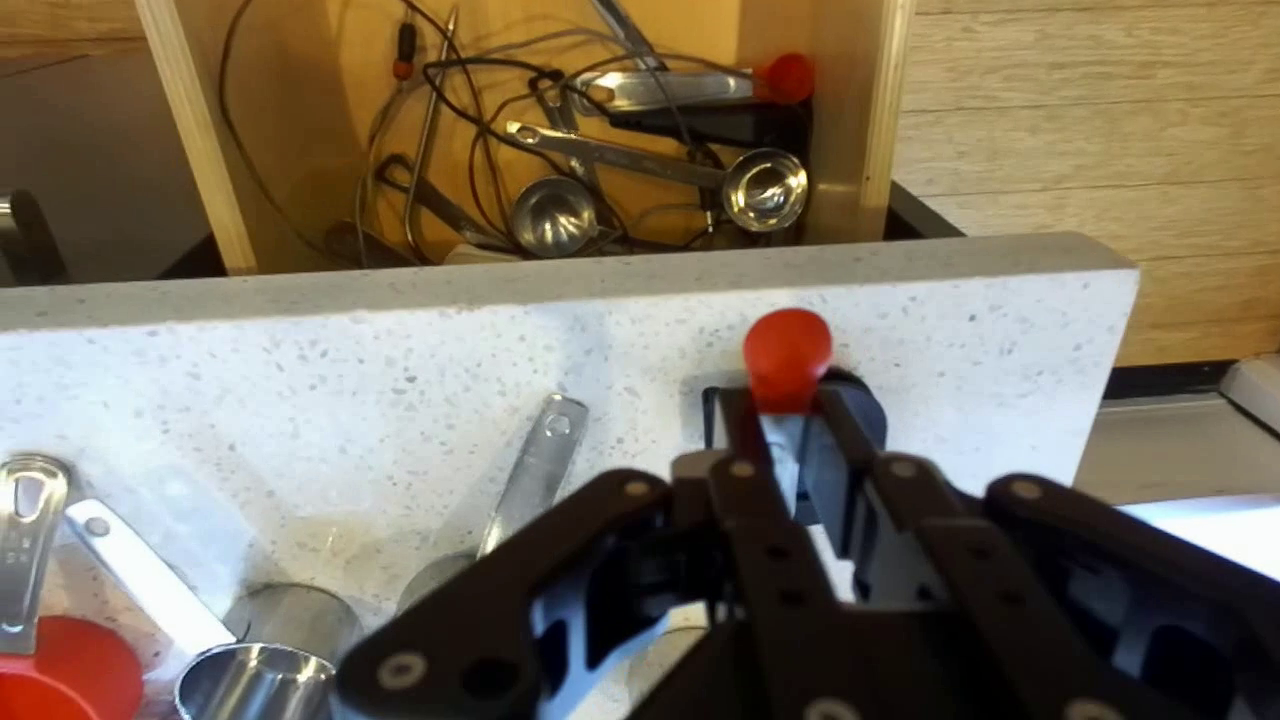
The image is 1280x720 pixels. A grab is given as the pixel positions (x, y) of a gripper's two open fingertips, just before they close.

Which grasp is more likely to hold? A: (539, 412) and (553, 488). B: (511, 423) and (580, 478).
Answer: B

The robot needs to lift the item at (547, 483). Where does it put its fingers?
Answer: [[488, 442], [587, 483]]

